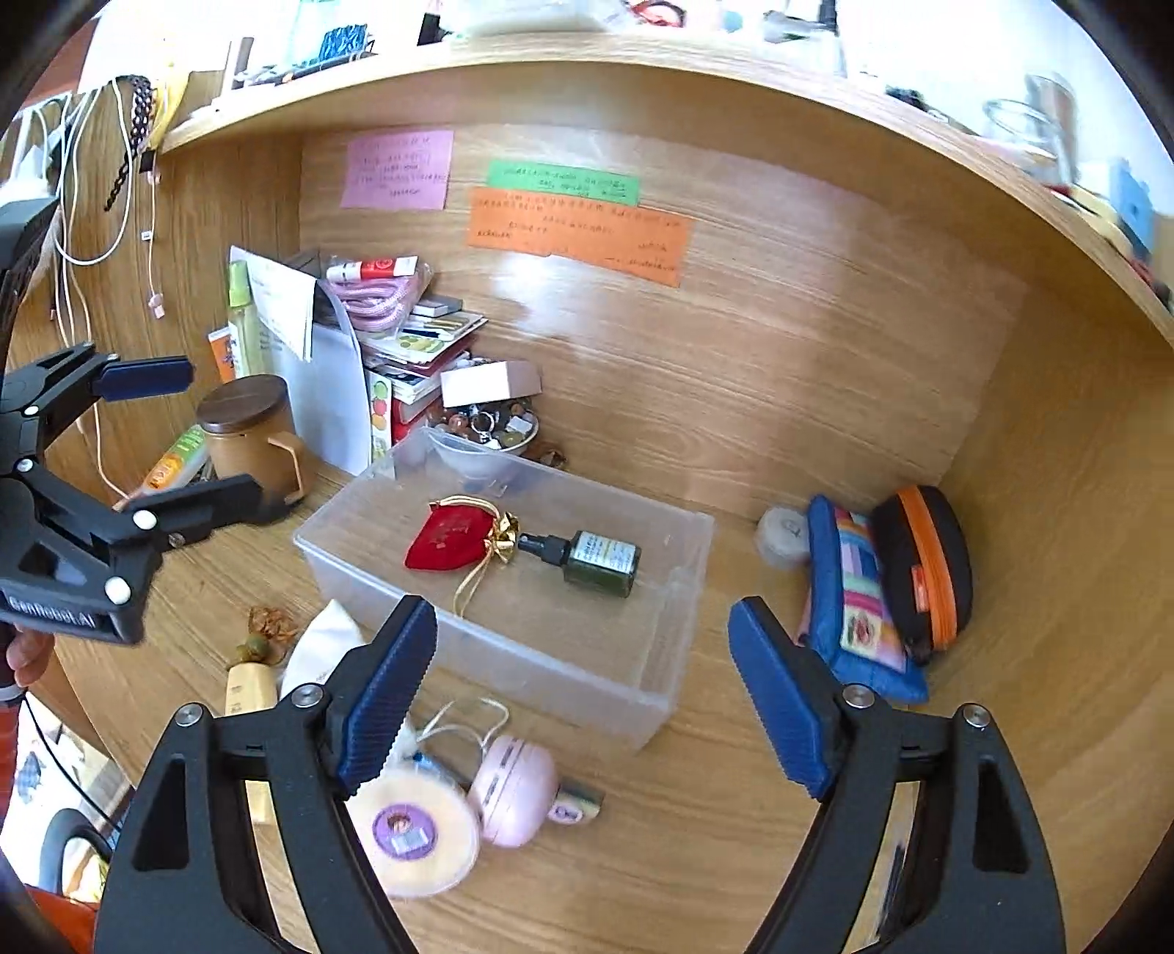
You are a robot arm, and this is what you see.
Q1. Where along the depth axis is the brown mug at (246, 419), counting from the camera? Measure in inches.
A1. 11.2 inches

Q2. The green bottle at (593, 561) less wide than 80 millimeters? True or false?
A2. true

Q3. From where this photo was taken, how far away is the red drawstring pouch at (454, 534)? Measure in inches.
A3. 13.9 inches

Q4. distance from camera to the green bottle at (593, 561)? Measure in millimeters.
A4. 333 millimeters

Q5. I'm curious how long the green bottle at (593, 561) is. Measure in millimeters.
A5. 95 millimeters

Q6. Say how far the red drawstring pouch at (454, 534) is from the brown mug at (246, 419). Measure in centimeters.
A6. 19.9 centimeters

